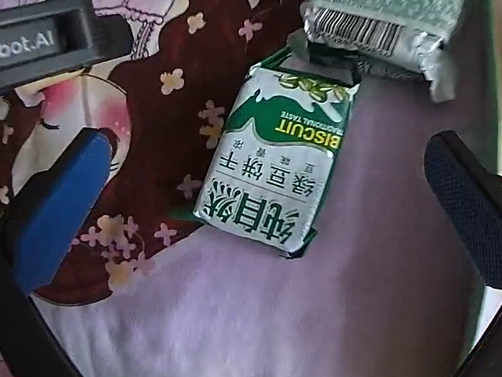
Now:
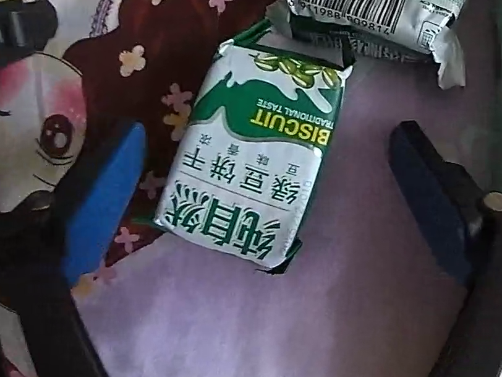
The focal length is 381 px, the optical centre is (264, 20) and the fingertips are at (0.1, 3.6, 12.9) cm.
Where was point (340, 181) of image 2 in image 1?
[349, 178]
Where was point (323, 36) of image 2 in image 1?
[335, 59]
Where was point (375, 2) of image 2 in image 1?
[377, 31]
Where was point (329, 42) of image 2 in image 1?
[340, 64]
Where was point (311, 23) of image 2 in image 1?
[325, 48]
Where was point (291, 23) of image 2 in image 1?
[308, 49]
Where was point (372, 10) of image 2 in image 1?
[374, 37]
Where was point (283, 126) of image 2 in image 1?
[302, 133]
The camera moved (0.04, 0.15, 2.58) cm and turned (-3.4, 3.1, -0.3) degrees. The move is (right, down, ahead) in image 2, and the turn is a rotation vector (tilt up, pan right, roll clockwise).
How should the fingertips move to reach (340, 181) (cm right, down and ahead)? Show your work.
Same point in image 1: (349, 178)
Lens distortion: too large to triangulate
Depth by eye ≈ 11.6 cm
Right of the camera ≈ 2.5 cm
Down from the camera ≈ 5.3 cm
Offset = (right, down, depth) - fingertips = (2.5, 5.3, 11.6) - (0.1, 3.6, 12.9) = (2.4, 1.7, -1.3) cm
If I closed now, would that point be between the fingertips? maybe
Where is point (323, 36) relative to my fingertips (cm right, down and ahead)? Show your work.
Same point in image 1: (335, 59)
Lens distortion: too large to triangulate
Depth by eye ≈ 12.6 cm
Right of the camera = (x - centre x) · depth / focal length = (323 - 264) · 12.6 / 381 = 2.0 cm
Down from the camera = (y - centre y) · depth / focal length = (36 - 20) · 12.6 / 381 = 0.5 cm
Offset = (right, down, depth) - fingertips = (2.0, 0.5, 12.6) - (0.1, 3.6, 12.9) = (1.9, -3.1, -0.3) cm
If I closed now, would that point be between the fingertips? no
